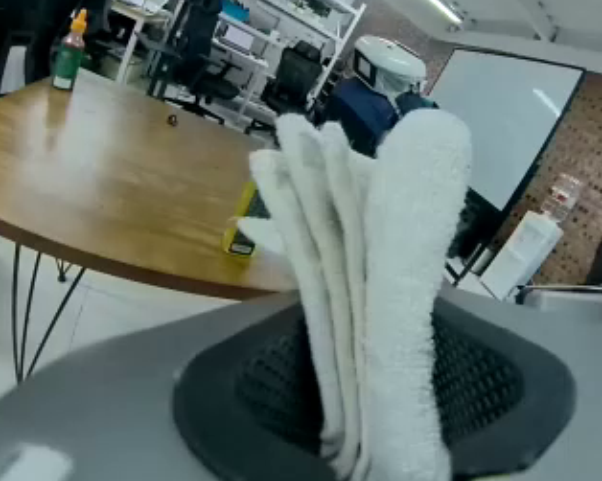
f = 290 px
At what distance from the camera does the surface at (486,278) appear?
242.4cm.
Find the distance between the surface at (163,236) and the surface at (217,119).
272.9cm.
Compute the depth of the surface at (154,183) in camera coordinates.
49.1cm.
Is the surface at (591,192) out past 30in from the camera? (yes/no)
Yes.
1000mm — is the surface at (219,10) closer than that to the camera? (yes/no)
No.
